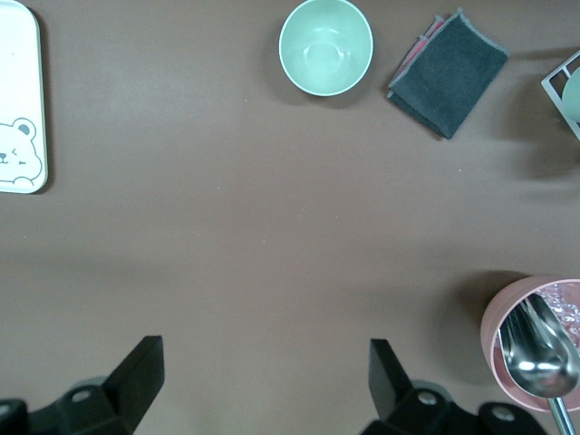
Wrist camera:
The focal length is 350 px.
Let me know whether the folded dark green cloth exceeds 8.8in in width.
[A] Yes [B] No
B
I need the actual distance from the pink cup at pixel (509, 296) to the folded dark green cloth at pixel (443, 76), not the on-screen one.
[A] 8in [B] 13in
B
